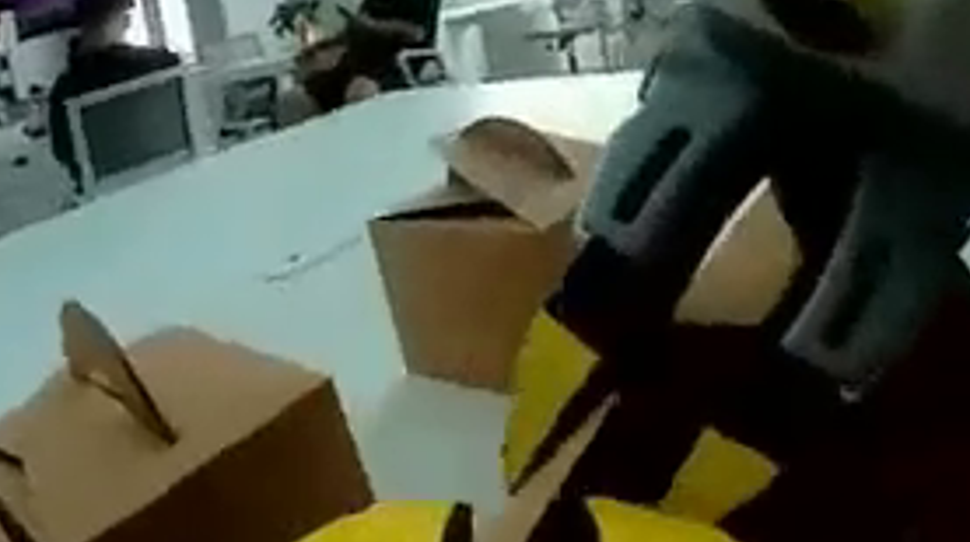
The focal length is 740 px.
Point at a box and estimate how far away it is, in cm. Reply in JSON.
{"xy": [474, 250], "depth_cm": 30.9}
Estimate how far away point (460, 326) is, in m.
0.327
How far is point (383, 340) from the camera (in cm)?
39.8
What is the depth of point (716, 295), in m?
0.201
